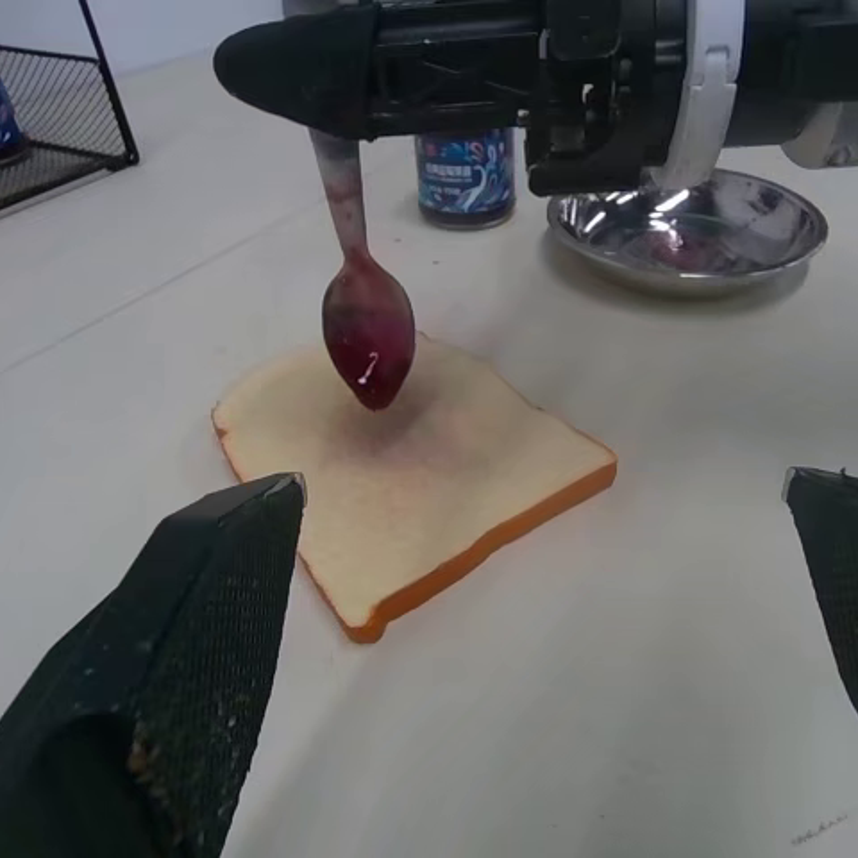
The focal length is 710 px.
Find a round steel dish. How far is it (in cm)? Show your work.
Position in the image: (726, 236)
Edges: (581, 256), (823, 216)
Apparent span = sqrt((823 - 581)**2 + (256 - 216)**2) = 245 px
Actual span ~ 12.6 cm
Distance = focal length * actual span / apparent span = 710 * 12.6 / 245 = 36.5 cm
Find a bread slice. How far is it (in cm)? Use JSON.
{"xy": [424, 483], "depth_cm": 23.2}
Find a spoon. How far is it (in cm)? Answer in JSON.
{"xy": [369, 313], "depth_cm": 21.3}
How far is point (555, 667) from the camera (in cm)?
19.5
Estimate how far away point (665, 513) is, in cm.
23.8
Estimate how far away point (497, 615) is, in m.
0.21
